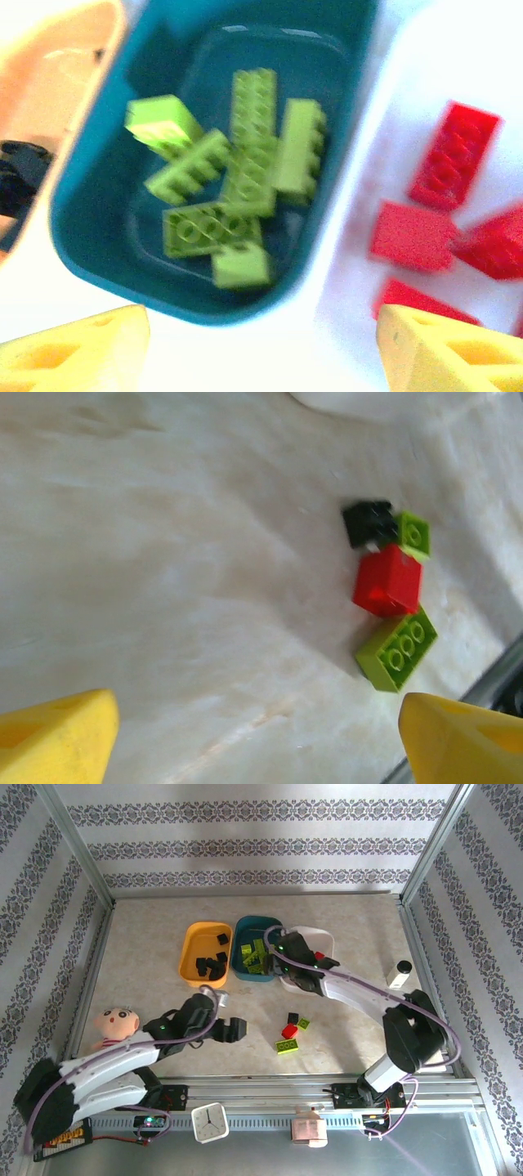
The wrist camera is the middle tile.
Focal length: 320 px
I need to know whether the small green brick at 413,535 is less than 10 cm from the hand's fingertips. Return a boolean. false
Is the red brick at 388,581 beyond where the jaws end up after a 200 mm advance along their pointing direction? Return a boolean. false
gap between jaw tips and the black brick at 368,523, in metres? 0.180 m
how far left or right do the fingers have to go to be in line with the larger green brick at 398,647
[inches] 3.8 in right
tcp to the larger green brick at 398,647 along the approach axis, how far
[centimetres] 11.2 cm
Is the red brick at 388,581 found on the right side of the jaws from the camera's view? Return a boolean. true
